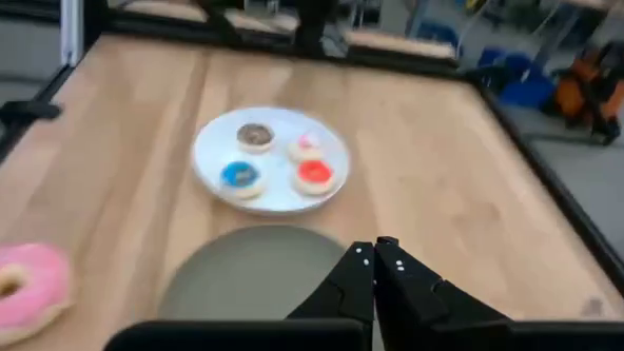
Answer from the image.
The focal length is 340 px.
need to line up on the pink donut located at [36, 289], how much each way
(A) 25 cm right; 11 cm up
(B) 25 cm right; 11 cm down
(C) 25 cm left; 11 cm down
(D) 25 cm left; 11 cm up
(C)
What is the remaining forward travel for the fingers to reach the pink donut located at [36, 289]?
(A) 25 cm
(B) 12 cm
(B)
